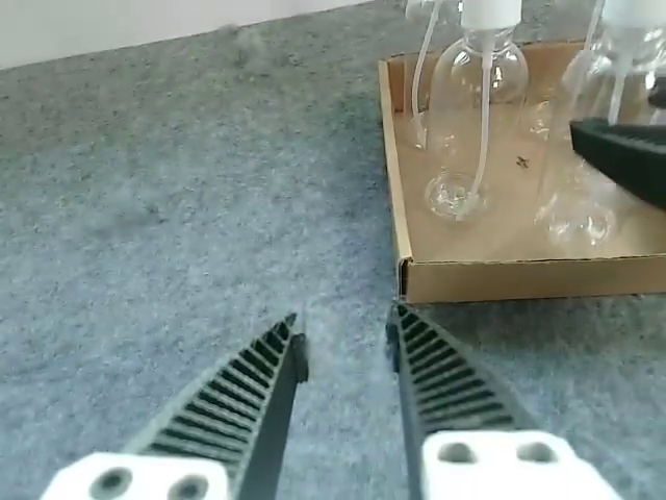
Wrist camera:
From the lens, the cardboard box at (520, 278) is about 9 inches away.
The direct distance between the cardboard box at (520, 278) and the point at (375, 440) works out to 4 inches.
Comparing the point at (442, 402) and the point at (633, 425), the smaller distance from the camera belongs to the point at (442, 402).
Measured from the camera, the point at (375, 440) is 8 inches away.
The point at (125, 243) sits 11 inches from the camera.
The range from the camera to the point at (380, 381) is 9 inches.
